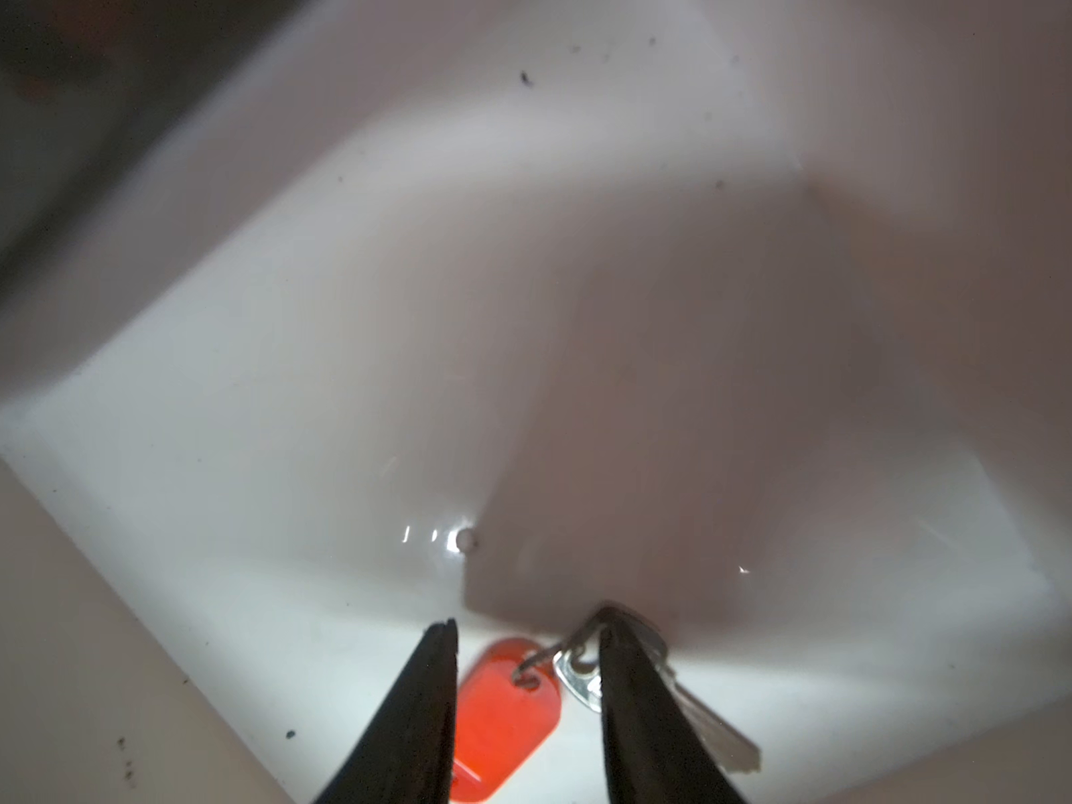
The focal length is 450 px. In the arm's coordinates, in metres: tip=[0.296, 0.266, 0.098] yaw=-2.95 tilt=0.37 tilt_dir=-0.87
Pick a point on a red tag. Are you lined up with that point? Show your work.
Red tag: pixel (504, 721)
Where the gripper would land: (532, 619)
Error right in the picture ~ -0.006 m
Error up in the picture ~ -0.026 m
Picture right, in the arm's axes = (cos(yaw), sin(yaw)) = (cos(-2.95), sin(-2.95)) = (-0.982, -0.190)
Picture up, in the arm's axes = (-sin(yaw), cos(yaw)) = (0.190, -0.982)
Move = error right * picture right + error up * picture up = -0.006 * (-0.982, -0.190) + (-0.026) * (0.190, -0.982) = (0.001, 0.027) m
New position = tip + move = (0.296, 0.266) + (0.001, 0.027) = (0.297, 0.293) m
Length of the move = sqrt(0.001**2 + 0.027**2) = 0.027 m
Lined up (within 0.02 m)? 0.027 >= 0.02, so no
